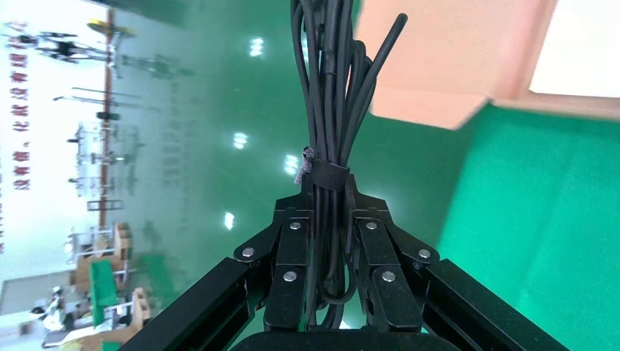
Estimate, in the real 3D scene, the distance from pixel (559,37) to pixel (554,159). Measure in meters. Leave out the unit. 0.135
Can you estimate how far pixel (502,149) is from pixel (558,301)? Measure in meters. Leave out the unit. 0.185
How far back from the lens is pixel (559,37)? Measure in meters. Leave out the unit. 0.349
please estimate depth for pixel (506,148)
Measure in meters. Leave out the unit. 0.394
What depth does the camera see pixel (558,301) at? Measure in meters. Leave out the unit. 0.357
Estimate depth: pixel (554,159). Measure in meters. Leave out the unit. 0.358
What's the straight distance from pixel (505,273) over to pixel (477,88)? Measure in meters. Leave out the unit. 0.234
